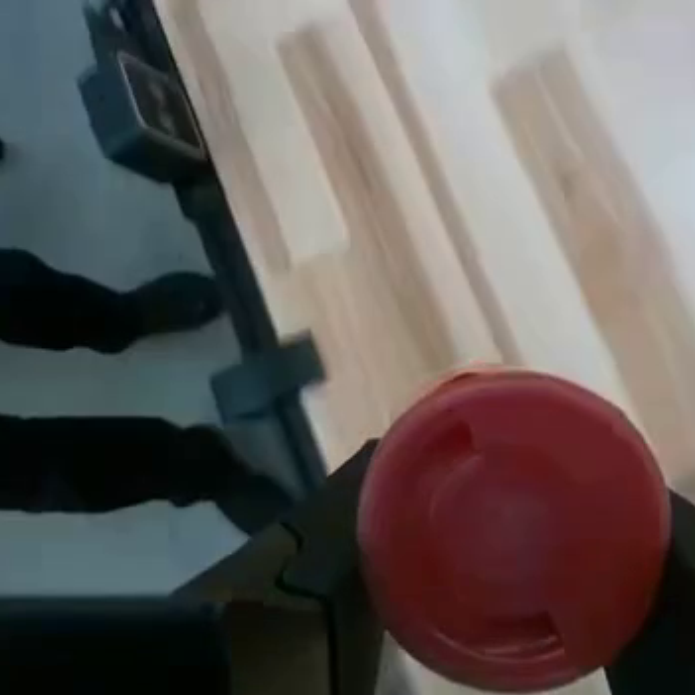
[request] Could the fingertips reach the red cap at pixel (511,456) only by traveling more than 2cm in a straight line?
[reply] yes
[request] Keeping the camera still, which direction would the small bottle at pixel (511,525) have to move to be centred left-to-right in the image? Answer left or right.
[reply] left
